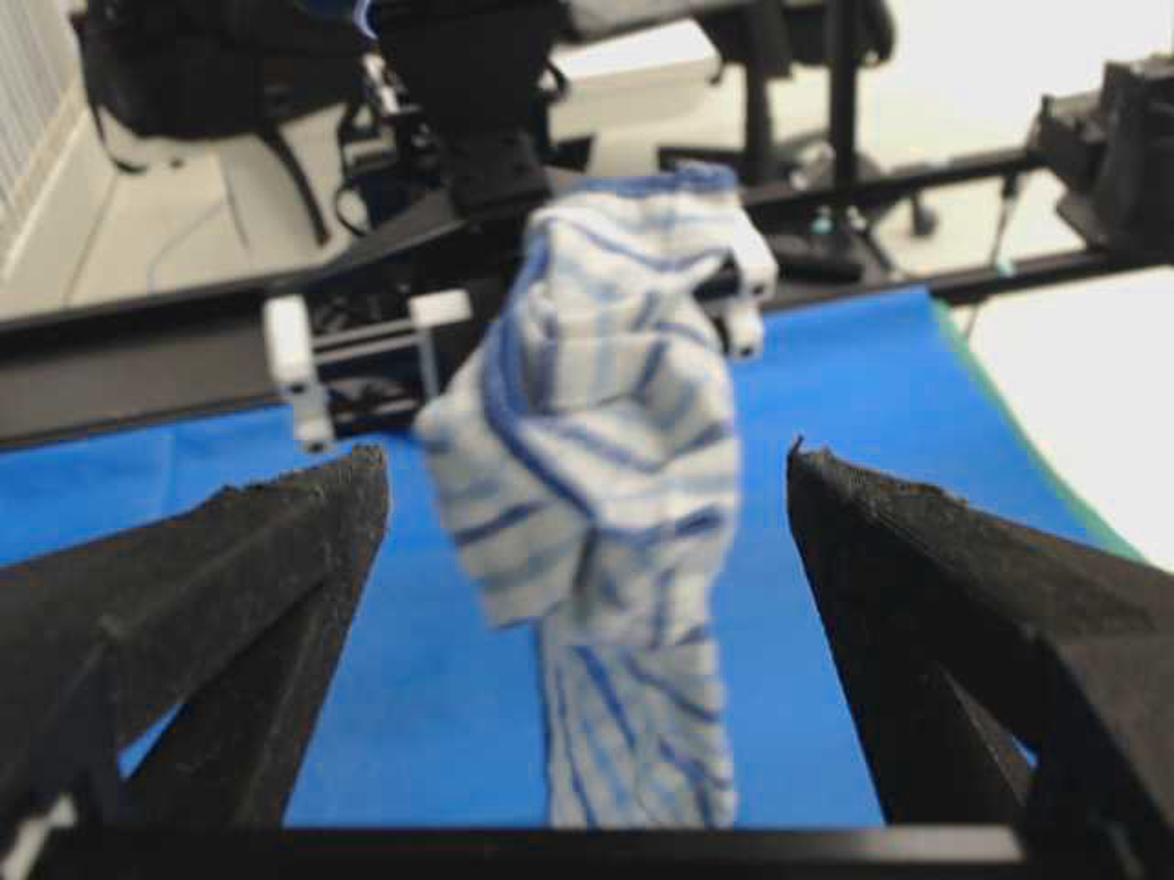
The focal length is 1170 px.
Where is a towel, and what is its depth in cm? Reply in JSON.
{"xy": [606, 461], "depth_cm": 23.6}
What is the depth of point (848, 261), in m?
0.861
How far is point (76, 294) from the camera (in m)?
2.562
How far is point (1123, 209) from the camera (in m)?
0.811
